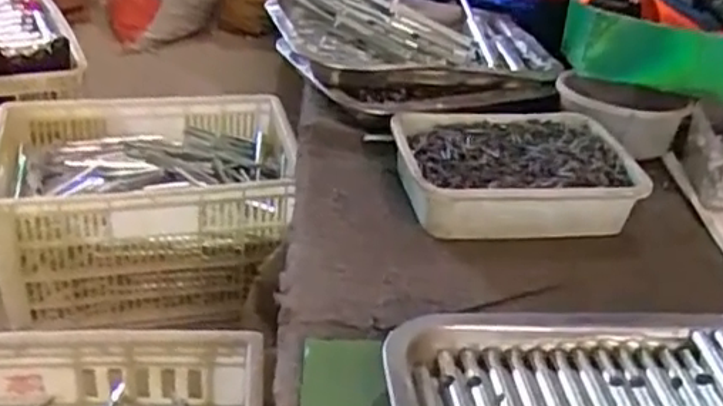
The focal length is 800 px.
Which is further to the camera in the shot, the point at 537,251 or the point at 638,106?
the point at 638,106

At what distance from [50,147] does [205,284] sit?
35.5 cm

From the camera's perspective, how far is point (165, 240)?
45.91 inches

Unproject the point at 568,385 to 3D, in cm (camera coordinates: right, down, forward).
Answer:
(10.8, 9.5, 41.8)

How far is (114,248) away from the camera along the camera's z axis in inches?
45.54

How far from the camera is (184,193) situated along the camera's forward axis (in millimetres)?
1153

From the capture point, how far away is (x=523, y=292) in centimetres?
52.5

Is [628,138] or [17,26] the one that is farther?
[17,26]

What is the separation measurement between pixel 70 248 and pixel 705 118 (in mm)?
851

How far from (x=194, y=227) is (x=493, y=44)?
559mm

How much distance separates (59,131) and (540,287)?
101.8cm

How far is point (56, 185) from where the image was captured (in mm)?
1214

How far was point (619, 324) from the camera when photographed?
451 mm

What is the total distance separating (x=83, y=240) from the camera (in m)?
1.129

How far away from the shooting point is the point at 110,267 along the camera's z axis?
116.8cm

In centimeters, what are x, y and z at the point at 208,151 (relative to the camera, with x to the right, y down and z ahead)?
(-25.3, -8.5, 131.8)

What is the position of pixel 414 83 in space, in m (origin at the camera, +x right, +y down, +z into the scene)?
(0.046, -0.104, 0.692)

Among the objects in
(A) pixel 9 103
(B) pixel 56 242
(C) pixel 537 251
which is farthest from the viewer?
(A) pixel 9 103

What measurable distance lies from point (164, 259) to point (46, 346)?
38.3 cm

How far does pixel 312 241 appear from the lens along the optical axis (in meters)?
0.544

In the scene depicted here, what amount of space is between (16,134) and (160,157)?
0.755 feet

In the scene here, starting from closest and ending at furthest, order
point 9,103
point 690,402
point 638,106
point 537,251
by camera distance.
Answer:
point 690,402
point 537,251
point 638,106
point 9,103

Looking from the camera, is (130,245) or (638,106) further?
(130,245)
